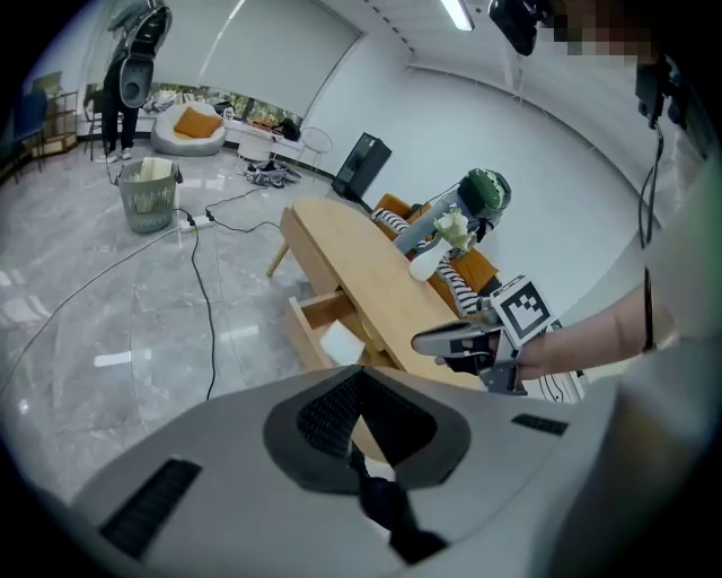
Say the depth of the point at (287, 225). Write numbers in words. Two feet.
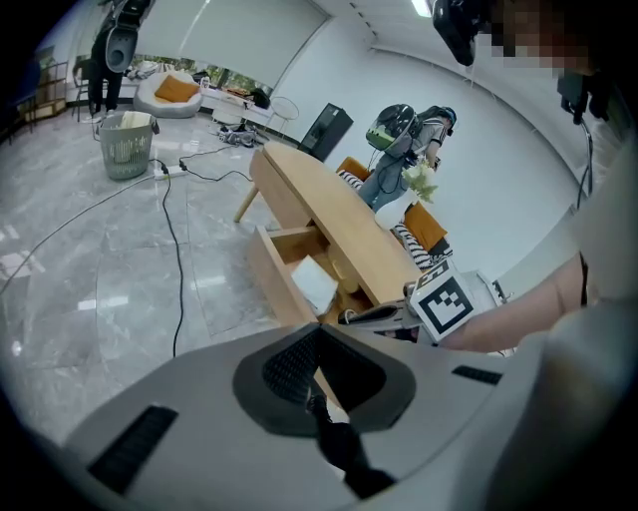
Say the depth of the point at (265, 274). Write numbers in words. One foot.
